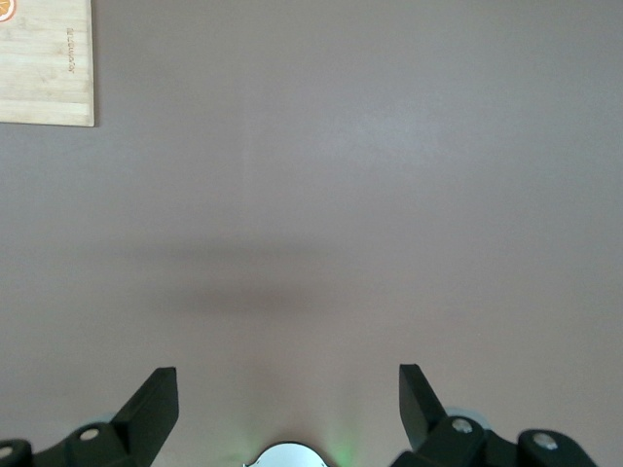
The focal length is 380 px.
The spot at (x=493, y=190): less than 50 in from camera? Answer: yes
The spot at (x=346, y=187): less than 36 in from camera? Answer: yes
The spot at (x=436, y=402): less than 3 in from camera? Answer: no
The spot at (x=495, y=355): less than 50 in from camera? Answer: yes
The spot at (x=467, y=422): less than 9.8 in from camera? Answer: yes
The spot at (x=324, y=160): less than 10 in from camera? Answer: no
